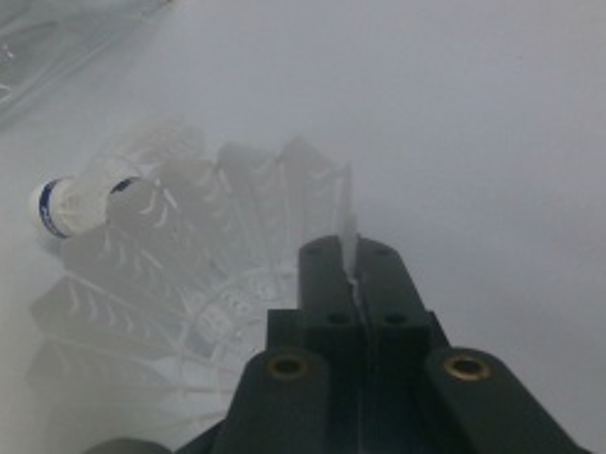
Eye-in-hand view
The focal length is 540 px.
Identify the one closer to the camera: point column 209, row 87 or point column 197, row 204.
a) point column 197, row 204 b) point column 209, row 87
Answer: a)
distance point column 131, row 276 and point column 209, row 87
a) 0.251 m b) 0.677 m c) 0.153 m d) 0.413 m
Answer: c)
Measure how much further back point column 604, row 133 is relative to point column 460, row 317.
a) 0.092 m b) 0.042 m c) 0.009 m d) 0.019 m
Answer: b)
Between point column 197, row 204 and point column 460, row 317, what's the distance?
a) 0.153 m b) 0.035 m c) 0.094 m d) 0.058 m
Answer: c)
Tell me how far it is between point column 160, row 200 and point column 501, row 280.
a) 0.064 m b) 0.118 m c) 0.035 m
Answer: b)
